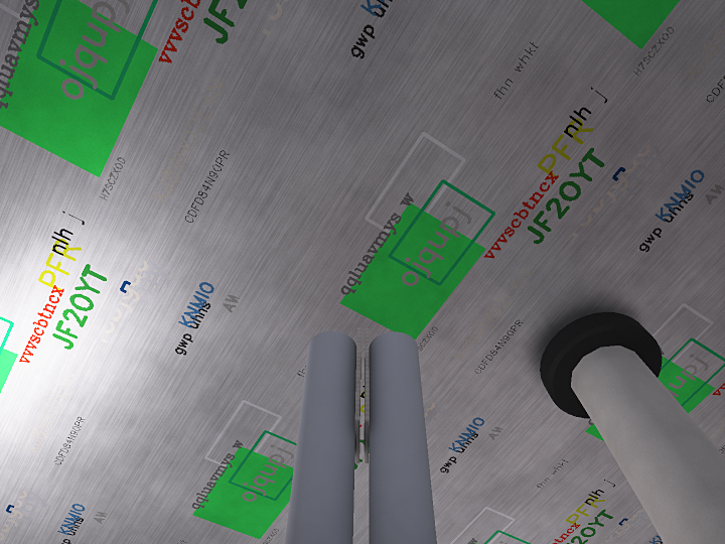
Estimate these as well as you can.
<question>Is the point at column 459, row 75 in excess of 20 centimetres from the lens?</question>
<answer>Yes</answer>
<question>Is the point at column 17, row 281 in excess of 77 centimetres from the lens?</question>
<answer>No</answer>
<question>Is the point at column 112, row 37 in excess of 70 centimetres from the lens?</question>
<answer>No</answer>
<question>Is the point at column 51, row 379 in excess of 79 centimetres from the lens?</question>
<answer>No</answer>
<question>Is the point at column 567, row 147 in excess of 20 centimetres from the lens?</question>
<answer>Yes</answer>
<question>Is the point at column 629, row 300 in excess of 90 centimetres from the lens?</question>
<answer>No</answer>
